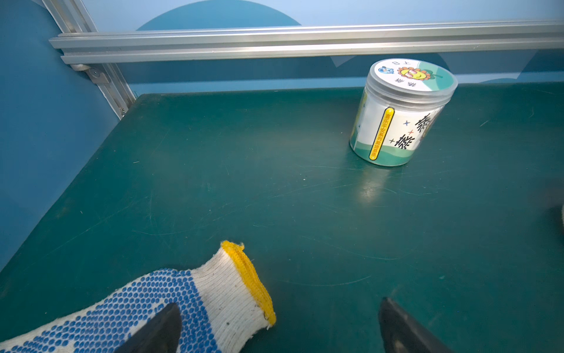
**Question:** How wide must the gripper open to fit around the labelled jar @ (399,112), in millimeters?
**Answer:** 77 millimeters

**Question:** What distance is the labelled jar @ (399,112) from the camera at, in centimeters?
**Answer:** 19.5 centimeters

